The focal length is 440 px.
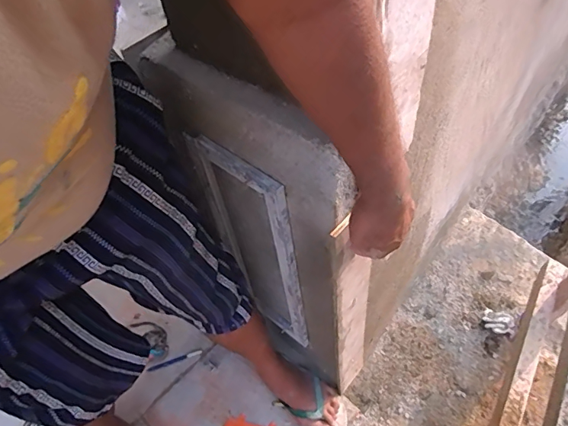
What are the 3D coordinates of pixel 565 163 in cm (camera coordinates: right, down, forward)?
(137.6, -24.0, 214.3)

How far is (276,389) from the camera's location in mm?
1026

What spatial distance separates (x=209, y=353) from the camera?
3.833ft

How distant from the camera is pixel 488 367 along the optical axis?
112.2 cm

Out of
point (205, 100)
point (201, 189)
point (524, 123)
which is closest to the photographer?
point (205, 100)

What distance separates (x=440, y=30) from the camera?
1.933 ft

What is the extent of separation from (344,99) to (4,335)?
0.452 metres

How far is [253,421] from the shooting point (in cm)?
106.6

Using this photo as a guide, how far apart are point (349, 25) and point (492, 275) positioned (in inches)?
46.66

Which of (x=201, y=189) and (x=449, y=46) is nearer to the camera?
(x=449, y=46)

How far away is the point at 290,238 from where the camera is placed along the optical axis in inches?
27.28

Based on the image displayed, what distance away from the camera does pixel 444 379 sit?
44.08 inches

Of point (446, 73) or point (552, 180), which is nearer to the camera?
point (446, 73)

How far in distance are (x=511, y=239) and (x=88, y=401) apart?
4.127 feet

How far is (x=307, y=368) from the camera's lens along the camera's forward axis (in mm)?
1100

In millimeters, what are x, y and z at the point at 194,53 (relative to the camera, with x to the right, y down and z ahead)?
(-124, -222, 645)

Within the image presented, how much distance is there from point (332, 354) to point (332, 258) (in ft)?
1.242

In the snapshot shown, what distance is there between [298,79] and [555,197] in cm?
208.0

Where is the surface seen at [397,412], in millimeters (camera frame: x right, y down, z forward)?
(285, 500, 1073)

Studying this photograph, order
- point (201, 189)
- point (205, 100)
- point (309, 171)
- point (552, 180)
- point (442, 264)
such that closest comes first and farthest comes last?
point (309, 171)
point (205, 100)
point (201, 189)
point (442, 264)
point (552, 180)

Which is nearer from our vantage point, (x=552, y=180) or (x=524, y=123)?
(x=524, y=123)

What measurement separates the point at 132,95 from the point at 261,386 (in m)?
0.853

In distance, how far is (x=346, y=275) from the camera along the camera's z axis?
0.687 metres
